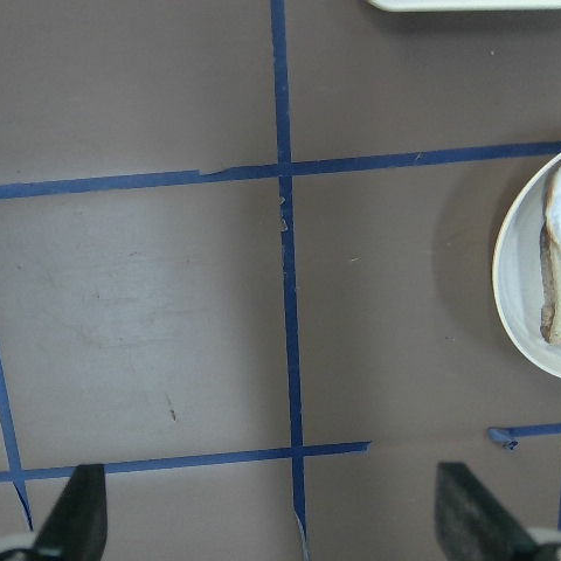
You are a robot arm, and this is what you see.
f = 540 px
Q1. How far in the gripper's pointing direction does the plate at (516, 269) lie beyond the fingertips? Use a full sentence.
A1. The plate at (516, 269) lies ahead of the gripper tips, along the gripper axis, by 10.3in.

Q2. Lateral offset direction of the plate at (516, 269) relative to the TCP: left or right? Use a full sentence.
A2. Aligning the TCP with the plate at (516, 269) requires a shift to the right.

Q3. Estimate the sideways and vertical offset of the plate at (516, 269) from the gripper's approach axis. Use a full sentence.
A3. In the gripper frame, pointing the fingers straight at the plate at (516, 269) calls for a shift of 8.4in right and 1.6in up.

